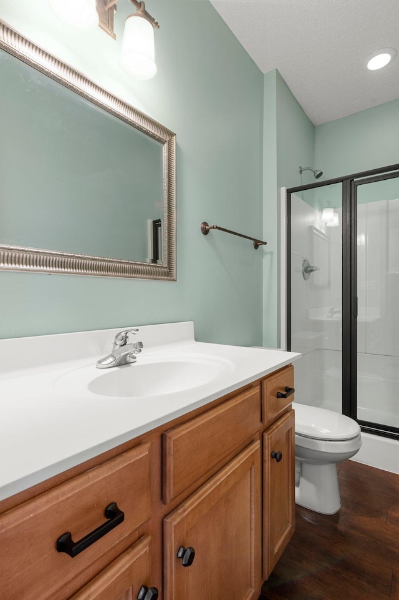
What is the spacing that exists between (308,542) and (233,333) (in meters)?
1.01

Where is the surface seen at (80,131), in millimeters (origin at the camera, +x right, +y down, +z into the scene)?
(-390, -553, 1024)

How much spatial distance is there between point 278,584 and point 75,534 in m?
1.08

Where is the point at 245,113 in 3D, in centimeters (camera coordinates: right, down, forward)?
(29, -117, 196)

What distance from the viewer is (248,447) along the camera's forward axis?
878mm

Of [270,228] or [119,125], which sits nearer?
[119,125]

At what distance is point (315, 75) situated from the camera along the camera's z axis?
7.36 ft

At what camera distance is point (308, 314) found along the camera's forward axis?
2312mm

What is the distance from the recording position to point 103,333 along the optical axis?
1.06m

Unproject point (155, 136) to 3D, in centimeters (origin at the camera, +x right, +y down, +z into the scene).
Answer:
(-18, -68, 129)

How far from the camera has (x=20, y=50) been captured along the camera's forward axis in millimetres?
864

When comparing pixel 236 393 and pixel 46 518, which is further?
pixel 236 393

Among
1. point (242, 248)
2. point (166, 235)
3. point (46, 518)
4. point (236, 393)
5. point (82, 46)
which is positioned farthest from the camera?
point (242, 248)

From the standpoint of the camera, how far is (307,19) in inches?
69.9

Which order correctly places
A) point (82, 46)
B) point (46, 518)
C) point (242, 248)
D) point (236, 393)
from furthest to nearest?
point (242, 248), point (82, 46), point (236, 393), point (46, 518)

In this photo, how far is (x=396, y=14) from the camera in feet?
5.72

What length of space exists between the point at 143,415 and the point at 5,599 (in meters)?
0.27

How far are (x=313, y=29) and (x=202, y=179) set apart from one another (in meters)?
1.21

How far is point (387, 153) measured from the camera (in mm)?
2588

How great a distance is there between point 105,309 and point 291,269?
155 cm

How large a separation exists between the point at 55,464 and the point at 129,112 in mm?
1210

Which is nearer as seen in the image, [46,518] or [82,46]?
[46,518]

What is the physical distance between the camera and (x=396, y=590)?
42.9 inches
